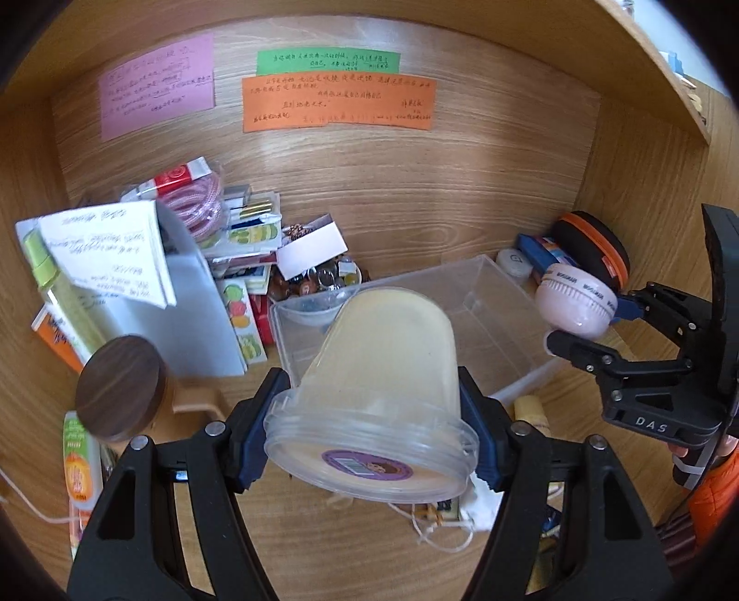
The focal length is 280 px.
Let me know the depth of the surface at x=493, y=166.
A. 332 mm B. 167 mm
Answer:
A. 332 mm
What's the range from the camera to the surface at x=526, y=94?
A. 1227 mm B. 259 mm C. 564 mm D. 2672 mm
Answer:
B. 259 mm
Estimate how far from the lens the surface at x=251, y=366 is.
A. 284 mm B. 134 mm
Answer:
A. 284 mm
is the surface at x=608, y=232 nearer to camera compared to the surface at x=288, y=456
A. No B. Yes
Answer:
A. No
I need the actual distance from the surface at x=493, y=166 to the surface at x=288, y=456, not the on-screen one.
A. 794 mm B. 396 mm
Answer:
B. 396 mm
Checking: how far is the surface at x=406, y=59 from my camera right now?
A. 77 mm B. 217 mm C. 363 mm D. 130 mm
Answer:
B. 217 mm
camera to the surface at x=188, y=217 distance pls
A. 193 mm B. 366 mm
Answer:
A. 193 mm
